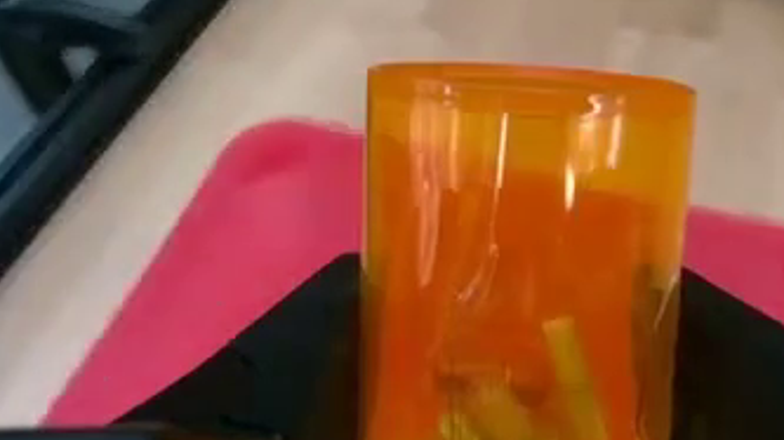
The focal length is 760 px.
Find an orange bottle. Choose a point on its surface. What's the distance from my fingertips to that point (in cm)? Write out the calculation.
Where the fingertips would meet: pixel (520, 300), depth ≈ 11.0 cm
Orange bottle: pixel (523, 335), depth ≈ 8.5 cm
Forward = object depth - fingertip depth = 8.5 - 11.0 = -2.5 cm
Right of the fingertips ≈ -0.2 cm
Down from the fingertips ≈ 0.0 cm
Straight-line distance = √(forward² + right² + down²) = √((-2.5)² + (-0.2)² + 0.0²) = 2.5 cm
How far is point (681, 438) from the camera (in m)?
0.089
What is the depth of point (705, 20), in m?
0.364
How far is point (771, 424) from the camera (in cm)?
7.0
